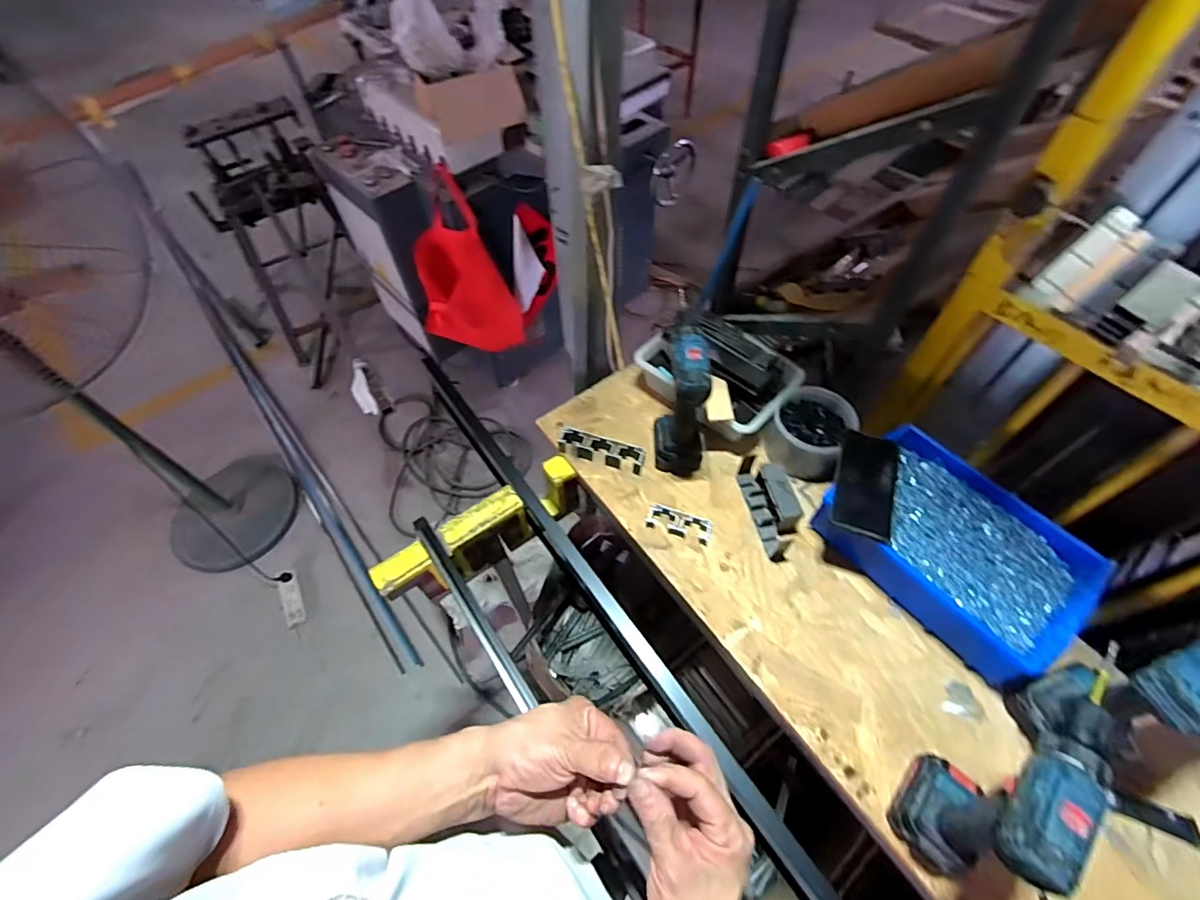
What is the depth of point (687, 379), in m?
0.725
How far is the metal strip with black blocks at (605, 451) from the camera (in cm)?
81.8
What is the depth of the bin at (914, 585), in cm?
69.0
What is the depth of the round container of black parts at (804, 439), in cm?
79.0
